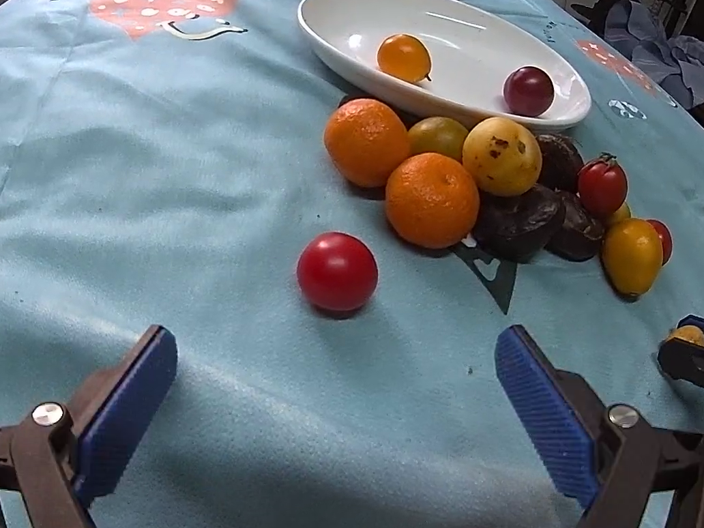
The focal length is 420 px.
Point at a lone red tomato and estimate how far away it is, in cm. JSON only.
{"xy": [338, 270], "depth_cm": 15.3}
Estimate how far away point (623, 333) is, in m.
0.170
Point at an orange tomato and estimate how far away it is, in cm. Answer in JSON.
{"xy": [404, 56], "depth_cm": 28.0}
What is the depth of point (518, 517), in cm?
9.6
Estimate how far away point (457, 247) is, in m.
0.198
